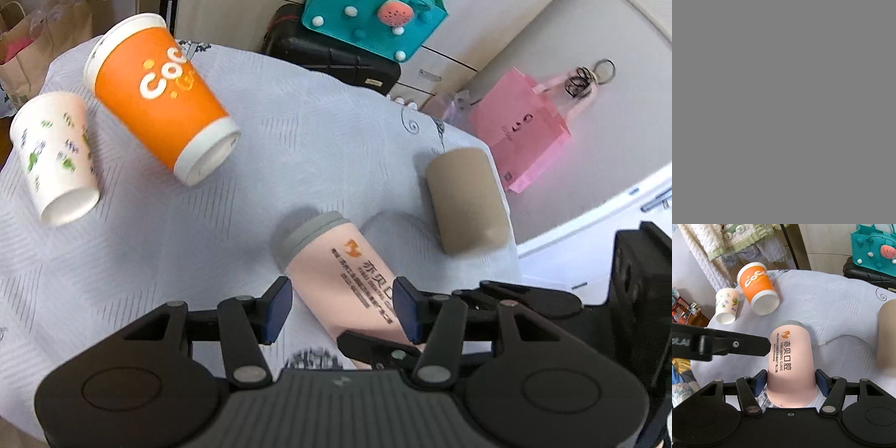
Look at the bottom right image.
* **sensor-to-orange cup near (759, 289) distance:** 25.2 cm
* **sensor-to-cloth-covered table near (826, 296) distance:** 26.4 cm
* **sensor-to-pink cup near (790, 362) distance:** 12.7 cm
* **sensor-to-surface at (784, 317) distance:** 27.1 cm
* **sensor-to-white patterned cup near (727, 306) distance:** 29.2 cm
* **sensor-to-surface at (887, 397) distance:** 5.0 cm
